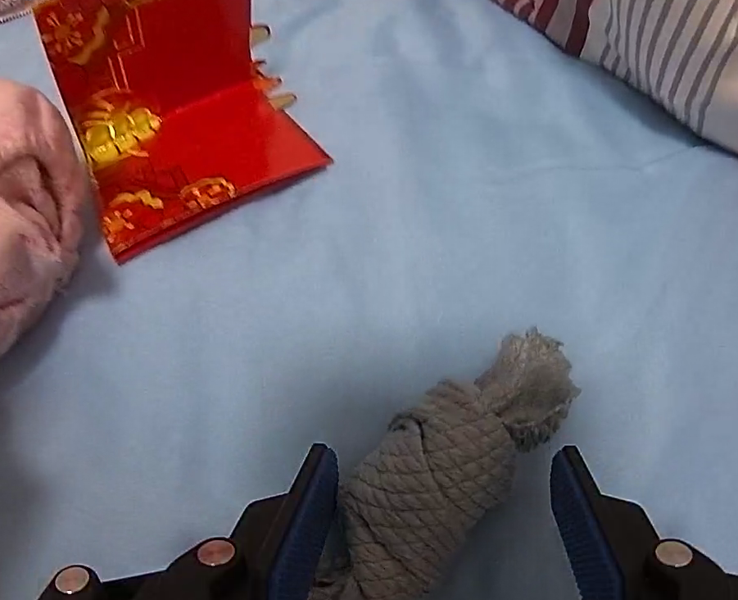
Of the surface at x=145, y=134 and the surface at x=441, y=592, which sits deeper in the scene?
The surface at x=145, y=134.

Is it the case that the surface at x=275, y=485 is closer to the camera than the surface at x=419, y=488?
Nope.

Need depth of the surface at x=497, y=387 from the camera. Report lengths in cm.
Approx. 11.5 cm.

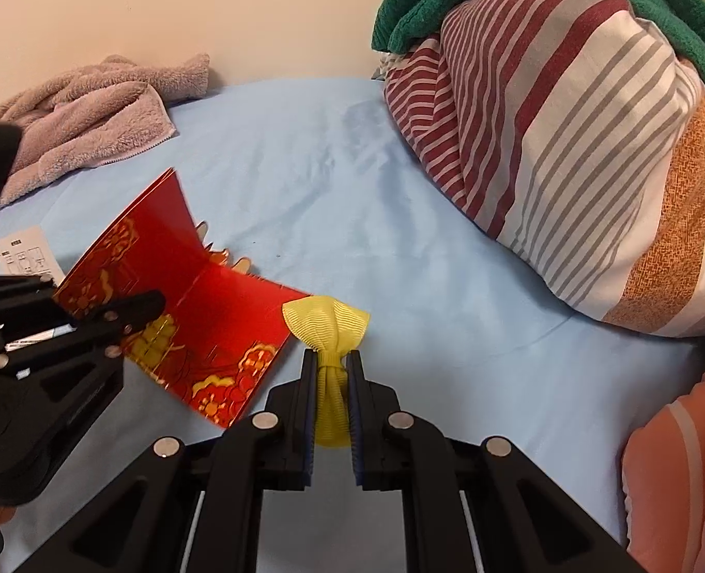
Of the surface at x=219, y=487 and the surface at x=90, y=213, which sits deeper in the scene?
The surface at x=90, y=213.

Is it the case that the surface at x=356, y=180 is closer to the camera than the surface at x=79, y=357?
Nope.

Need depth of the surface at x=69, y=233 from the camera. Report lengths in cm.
Approx. 22.4 cm.

